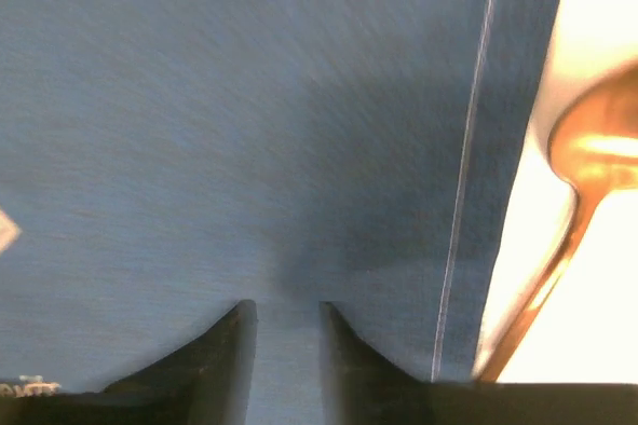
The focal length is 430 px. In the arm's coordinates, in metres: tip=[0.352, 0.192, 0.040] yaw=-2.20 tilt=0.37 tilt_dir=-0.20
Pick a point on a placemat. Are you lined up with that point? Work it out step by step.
Placemat: pixel (218, 141)
Going straight down, the gripper lands at: (298, 272)
Gap right in the picture ≈ -0.027 m
Gap up in the picture ≈ 0.052 m
Picture right, in the arm's axes = (cos(yaw), sin(yaw)) = (cos(-2.20), sin(-2.20)) = (-0.589, -0.808)
Picture up, in the arm's axes = (-sin(yaw), cos(yaw)) = (0.808, -0.589)
Move = gap right * picture right + gap up * picture up = -0.027 * (-0.589, -0.808) + 0.052 * (0.808, -0.589) = (0.058, -0.009) m
Target = tip + move = (0.352, 0.192) + (0.058, -0.009) = (0.410, 0.183) m
Length of the move = sqrt(0.058^2 + (-0.009)^2) = 0.059 m
Lined up (within 0.02 m)? 0.059 >= 0.02, so no
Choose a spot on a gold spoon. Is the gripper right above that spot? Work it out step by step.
Gold spoon: pixel (595, 151)
Going straight down, the gripper lands at: (298, 272)
Gap right in the picture ≈ 0.091 m
Gap up in the picture ≈ 0.055 m
Picture right, in the arm's axes = (cos(yaw), sin(yaw)) = (cos(-2.20), sin(-2.20)) = (-0.589, -0.808)
Picture up, in the arm's axes = (-sin(yaw), cos(yaw)) = (0.808, -0.589)
Move = gap right * picture right + gap up * picture up = 0.091 * (-0.589, -0.808) + 0.055 * (0.808, -0.589) = (-0.009, -0.106) m
Target = tip + move = (0.352, 0.192) + (-0.009, -0.106) = (0.343, 0.086) m
Length of the move = sqrt((-0.009)^2 + (-0.106)^2) = 0.106 m
Lined up (within 0.02 m)? 0.106 >= 0.02, so no
